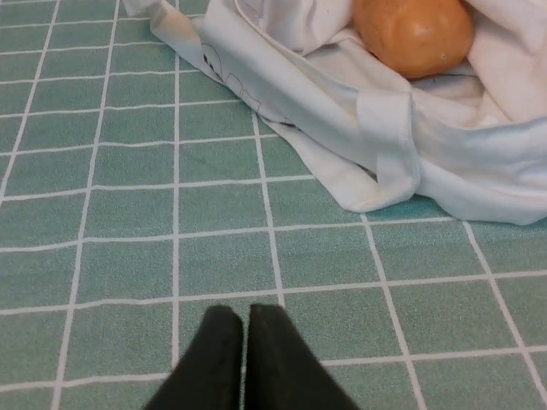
Behind point <368, 144>, at a greater camera distance, sits point <178, 113>, by 7.9 cm.
Behind point <76, 336>, at a greater camera distance, sits point <36, 124>, by 10.6 cm.
The depth of point <131, 194> is 33.9 cm.
The distance from the camera to point <10, 220> comes out to 32.3 cm.
The picture puts point <349, 201> at a depth of 33.5 cm.
